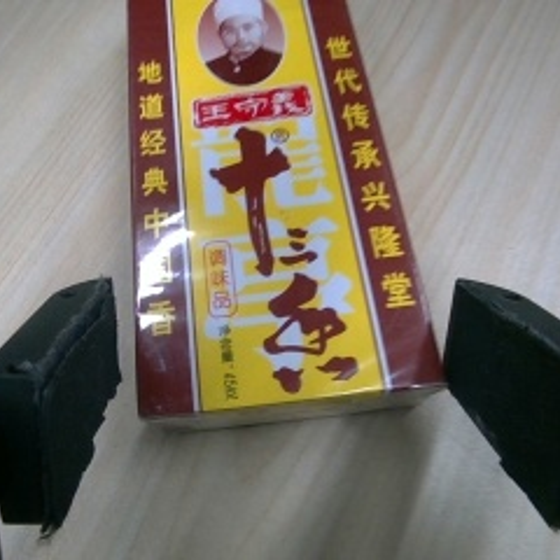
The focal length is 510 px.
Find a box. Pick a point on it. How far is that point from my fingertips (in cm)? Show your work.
Where the fingertips would meet: pixel (281, 313), depth ≈ 11.4 cm
Box: pixel (269, 211), depth ≈ 10.8 cm
Forward = object depth - fingertip depth = 10.8 - 11.4 = -0.6 cm
Right of the fingertips ≈ -0.3 cm
Down from the fingertips ≈ -2.2 cm
Straight-line distance = √(forward² + right² + down²) = √((-0.6)² + (-0.3)² + (-2.2)²) = 2.3 cm
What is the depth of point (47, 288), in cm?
13.3
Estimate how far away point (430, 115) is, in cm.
14.4
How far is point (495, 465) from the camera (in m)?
0.109
